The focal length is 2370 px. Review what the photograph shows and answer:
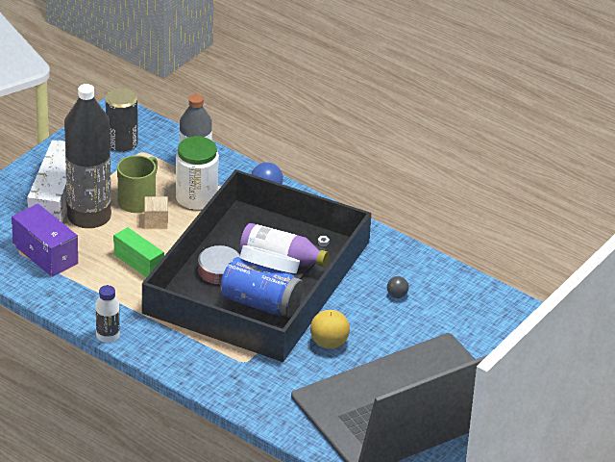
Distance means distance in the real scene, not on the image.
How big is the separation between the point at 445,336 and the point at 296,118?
1876mm

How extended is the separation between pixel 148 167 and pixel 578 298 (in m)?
1.120

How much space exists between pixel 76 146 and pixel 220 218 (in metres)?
0.343

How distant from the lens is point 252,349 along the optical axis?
446.5cm

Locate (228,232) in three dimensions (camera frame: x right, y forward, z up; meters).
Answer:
(-0.158, 4.735, -0.003)

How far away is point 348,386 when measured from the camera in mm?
4387

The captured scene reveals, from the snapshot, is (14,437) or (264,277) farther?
(14,437)

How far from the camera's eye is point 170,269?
459.1 cm

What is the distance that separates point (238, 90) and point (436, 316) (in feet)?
6.361

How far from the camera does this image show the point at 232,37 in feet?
21.571

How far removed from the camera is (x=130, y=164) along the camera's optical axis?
478.7 centimetres

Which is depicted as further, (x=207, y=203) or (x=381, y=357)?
(x=207, y=203)

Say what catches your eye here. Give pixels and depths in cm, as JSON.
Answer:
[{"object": "bottle", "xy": [283, 244], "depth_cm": 461.3}]

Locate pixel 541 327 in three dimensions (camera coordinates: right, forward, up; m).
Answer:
(0.388, 3.932, -0.160)

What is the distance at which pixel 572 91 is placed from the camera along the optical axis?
643.5cm

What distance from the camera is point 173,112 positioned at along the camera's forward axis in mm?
6293

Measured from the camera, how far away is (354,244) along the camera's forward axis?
15.231ft
